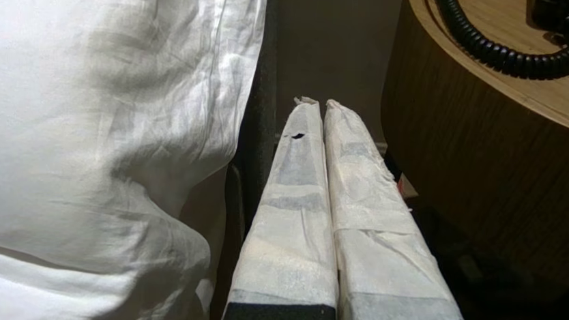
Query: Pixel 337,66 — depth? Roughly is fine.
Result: From where the picture was taken, pixel 337,66 is about 33 inches away.
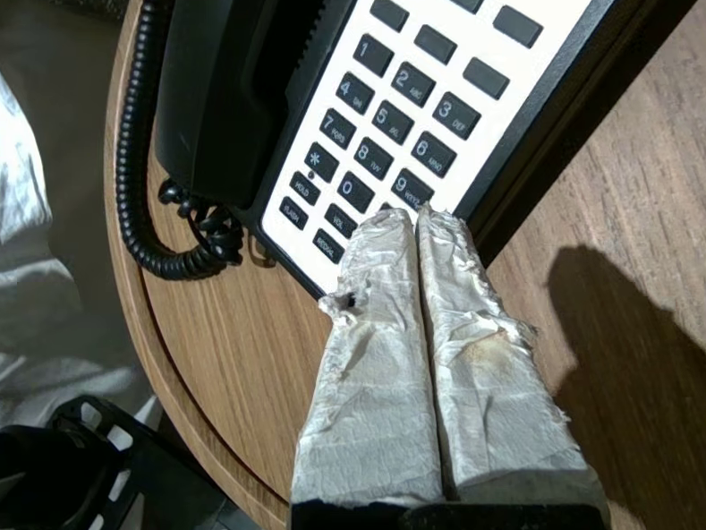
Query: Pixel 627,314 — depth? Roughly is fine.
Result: From where the picture was taken, pixel 627,314 is about 8 inches away.
